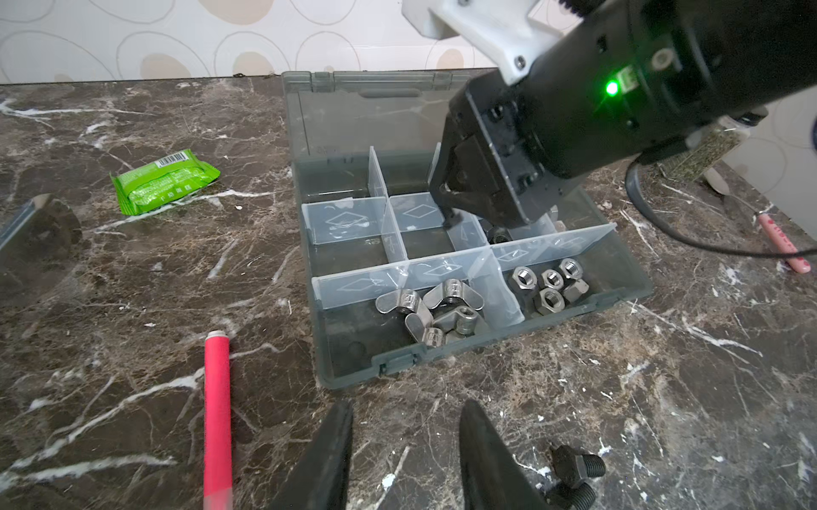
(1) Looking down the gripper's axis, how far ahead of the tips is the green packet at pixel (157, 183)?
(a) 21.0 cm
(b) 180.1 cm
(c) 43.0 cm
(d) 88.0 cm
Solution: (a)
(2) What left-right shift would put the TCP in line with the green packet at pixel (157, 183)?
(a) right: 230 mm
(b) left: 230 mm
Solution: (b)
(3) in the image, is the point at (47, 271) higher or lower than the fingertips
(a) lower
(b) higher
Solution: (b)
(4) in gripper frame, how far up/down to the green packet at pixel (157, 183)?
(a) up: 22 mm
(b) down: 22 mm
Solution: (a)
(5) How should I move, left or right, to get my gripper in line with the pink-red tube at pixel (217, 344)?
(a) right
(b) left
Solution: (b)
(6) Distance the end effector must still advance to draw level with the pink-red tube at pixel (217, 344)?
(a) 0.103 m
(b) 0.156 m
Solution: (a)
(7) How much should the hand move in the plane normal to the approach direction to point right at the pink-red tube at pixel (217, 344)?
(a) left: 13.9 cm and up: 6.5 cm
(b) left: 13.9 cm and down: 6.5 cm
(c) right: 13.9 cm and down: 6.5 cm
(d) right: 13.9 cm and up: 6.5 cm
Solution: (b)
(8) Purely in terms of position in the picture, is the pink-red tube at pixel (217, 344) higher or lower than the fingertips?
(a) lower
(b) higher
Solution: (b)
